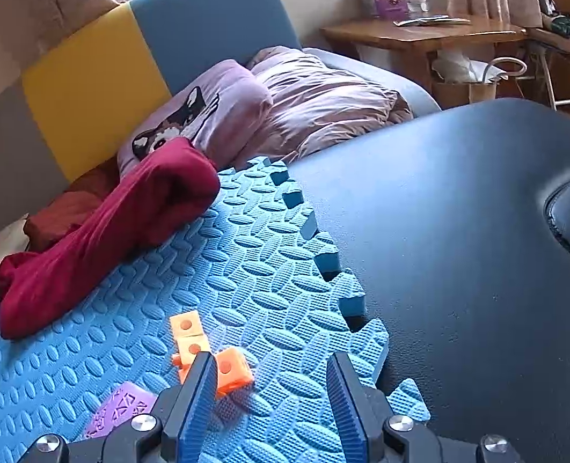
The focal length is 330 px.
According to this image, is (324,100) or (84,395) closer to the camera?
(84,395)

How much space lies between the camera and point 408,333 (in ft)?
0.591

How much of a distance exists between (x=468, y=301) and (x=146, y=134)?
70.0 centimetres

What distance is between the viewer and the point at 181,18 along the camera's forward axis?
686 millimetres

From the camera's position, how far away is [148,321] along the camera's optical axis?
9.44 inches

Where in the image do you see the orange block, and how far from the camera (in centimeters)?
(229, 369), 16.9 centimeters

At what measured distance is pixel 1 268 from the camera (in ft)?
1.157

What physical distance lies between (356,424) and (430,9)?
4.670 feet

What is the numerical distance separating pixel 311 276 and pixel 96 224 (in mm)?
219

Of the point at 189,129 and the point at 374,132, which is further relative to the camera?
the point at 189,129

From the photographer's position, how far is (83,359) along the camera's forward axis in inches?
8.93

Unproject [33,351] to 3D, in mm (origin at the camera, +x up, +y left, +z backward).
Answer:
(-116, 262, -252)

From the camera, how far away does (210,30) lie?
2.351ft

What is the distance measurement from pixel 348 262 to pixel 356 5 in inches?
47.23

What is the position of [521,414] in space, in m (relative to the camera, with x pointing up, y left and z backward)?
(-0.091, -0.128, -0.120)

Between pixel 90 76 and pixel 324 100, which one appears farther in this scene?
pixel 90 76

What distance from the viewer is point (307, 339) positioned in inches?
7.66

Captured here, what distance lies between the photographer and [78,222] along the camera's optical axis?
1.739 feet
